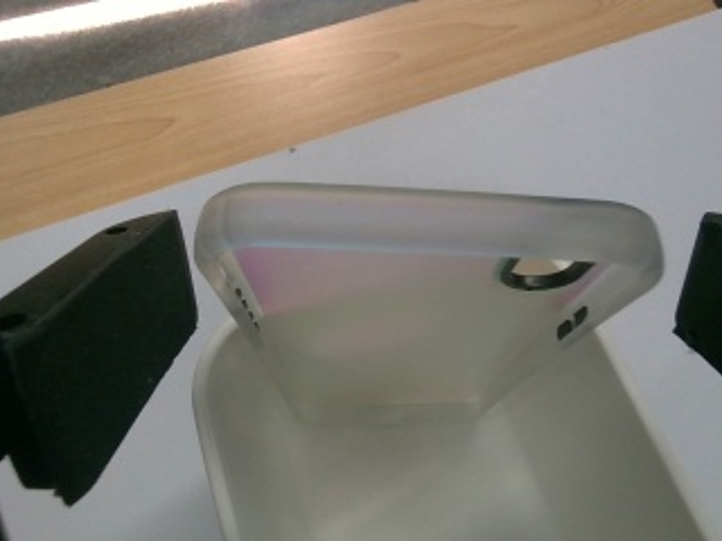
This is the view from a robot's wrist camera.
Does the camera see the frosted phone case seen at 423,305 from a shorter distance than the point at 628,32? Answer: Yep.
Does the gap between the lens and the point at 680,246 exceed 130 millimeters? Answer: Yep.
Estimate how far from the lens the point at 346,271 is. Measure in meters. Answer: 0.092 meters.
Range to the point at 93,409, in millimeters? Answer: 67 millimeters.
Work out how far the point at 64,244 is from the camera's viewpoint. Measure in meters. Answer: 0.235 meters.
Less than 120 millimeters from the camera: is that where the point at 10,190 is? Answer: Nope.
